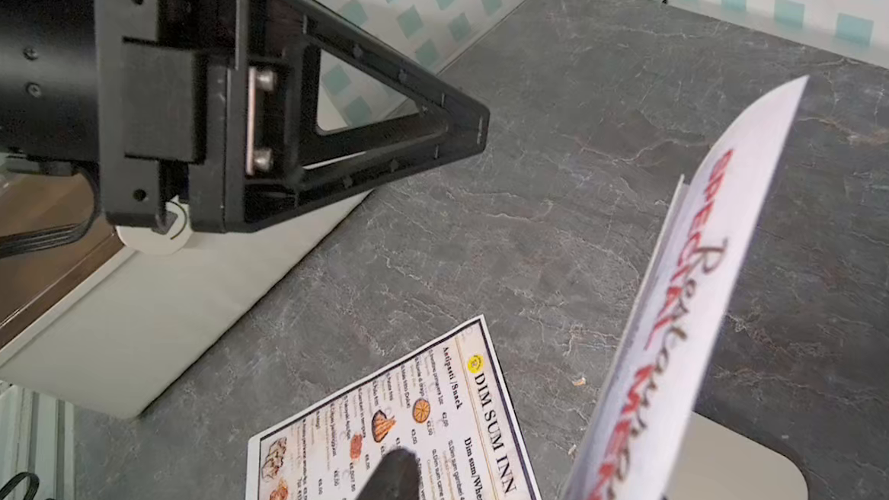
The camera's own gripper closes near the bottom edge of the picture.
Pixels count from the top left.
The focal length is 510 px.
### The paper at (x=430, y=406): how far in front of the fingers, along the direction the hand points? (Unit: inches)
8.1

### Could you tell me how far to the left or right the paper at (x=430, y=406) is from the fingers? (Unit: inches)
2.3 left

